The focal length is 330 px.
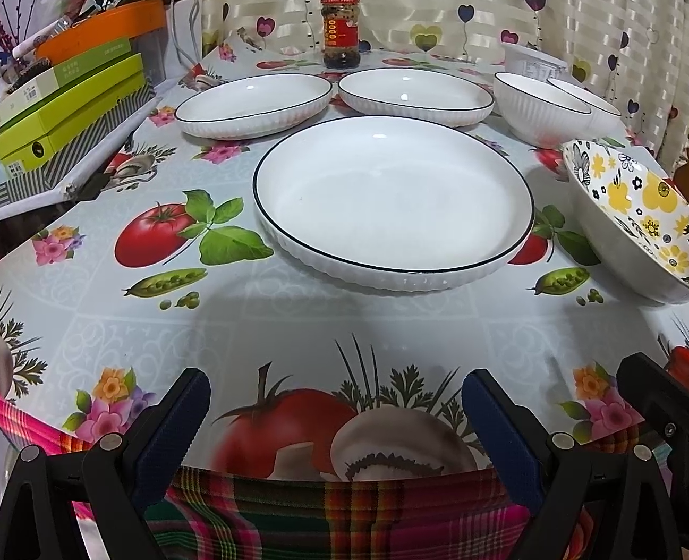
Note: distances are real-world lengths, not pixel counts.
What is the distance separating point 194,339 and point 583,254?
25.4 centimetres

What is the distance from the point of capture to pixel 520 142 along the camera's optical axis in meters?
0.296

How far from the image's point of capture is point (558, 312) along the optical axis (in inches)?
6.18

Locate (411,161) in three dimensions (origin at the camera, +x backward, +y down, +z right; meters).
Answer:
(-0.240, -0.092, 0.053)

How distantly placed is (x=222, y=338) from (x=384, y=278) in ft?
0.275

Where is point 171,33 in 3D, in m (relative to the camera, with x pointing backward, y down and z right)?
(-0.511, -0.569, -0.391)

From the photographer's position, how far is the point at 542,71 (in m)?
0.362

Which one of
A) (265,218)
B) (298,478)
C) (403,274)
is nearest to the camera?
(298,478)

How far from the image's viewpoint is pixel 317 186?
0.722 ft

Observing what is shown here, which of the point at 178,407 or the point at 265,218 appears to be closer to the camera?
the point at 178,407

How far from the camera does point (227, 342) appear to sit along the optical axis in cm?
15.0

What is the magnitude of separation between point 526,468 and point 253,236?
0.187 m

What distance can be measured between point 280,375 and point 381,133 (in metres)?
0.199

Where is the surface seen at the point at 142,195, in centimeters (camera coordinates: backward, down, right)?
(-24.0, -7.5, -17.6)

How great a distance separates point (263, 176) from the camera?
19.4 centimetres

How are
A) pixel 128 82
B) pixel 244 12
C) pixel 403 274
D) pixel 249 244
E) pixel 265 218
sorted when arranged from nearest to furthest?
pixel 403 274 → pixel 265 218 → pixel 249 244 → pixel 128 82 → pixel 244 12

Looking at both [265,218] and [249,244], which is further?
[249,244]

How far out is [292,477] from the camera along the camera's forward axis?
0.106 m

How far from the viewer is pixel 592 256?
0.186 m

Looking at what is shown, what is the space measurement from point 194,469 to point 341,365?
0.080 m

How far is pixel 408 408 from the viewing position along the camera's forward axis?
0.128 meters

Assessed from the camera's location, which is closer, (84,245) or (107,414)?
(107,414)

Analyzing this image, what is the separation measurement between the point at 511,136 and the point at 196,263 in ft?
1.109
